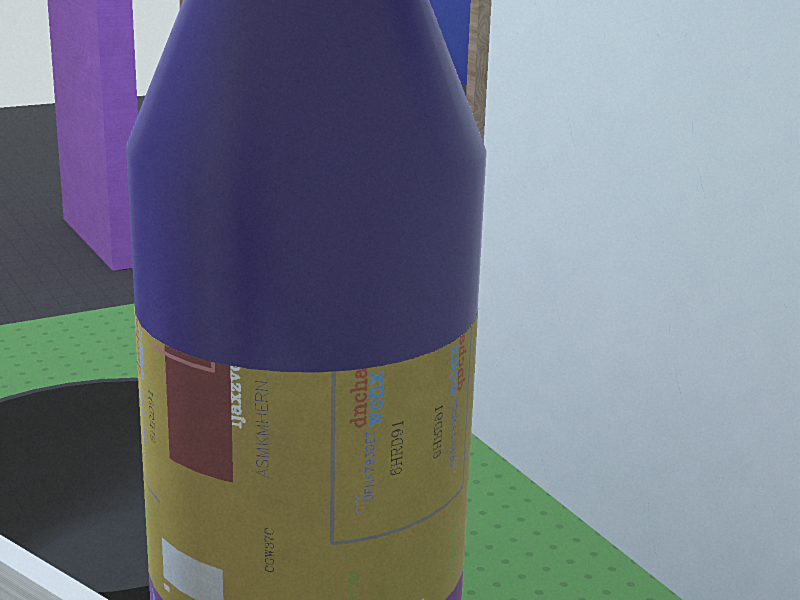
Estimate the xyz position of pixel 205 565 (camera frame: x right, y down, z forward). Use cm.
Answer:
(-4.2, 5.7, 26.5)

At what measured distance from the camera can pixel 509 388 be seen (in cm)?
78.1

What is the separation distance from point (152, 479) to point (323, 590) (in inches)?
1.79

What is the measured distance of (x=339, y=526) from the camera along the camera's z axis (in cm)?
25.7

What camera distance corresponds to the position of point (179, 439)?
10.17 inches

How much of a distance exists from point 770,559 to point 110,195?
2.621 metres

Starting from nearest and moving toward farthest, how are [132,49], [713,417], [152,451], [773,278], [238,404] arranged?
[238,404] → [152,451] → [773,278] → [713,417] → [132,49]

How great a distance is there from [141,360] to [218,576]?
4.9 centimetres

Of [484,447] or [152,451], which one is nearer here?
[152,451]

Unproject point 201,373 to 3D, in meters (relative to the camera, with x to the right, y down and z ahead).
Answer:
(-0.040, 0.015, 0.248)

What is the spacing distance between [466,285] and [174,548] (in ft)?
0.282

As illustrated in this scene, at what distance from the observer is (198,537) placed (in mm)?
264

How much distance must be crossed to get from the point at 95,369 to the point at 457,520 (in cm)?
34.9

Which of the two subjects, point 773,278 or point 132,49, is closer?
point 773,278

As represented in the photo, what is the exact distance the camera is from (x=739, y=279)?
1.922 ft

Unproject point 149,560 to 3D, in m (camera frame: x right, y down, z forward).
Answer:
(-0.058, 0.060, 0.288)

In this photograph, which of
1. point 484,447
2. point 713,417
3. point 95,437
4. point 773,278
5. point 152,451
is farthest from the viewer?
point 713,417

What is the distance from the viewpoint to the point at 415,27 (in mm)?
241

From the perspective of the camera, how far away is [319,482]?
0.252 m

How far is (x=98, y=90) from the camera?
9.715ft

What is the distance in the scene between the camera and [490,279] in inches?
30.72

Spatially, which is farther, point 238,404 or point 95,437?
point 95,437

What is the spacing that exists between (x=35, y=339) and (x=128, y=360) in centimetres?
5.6
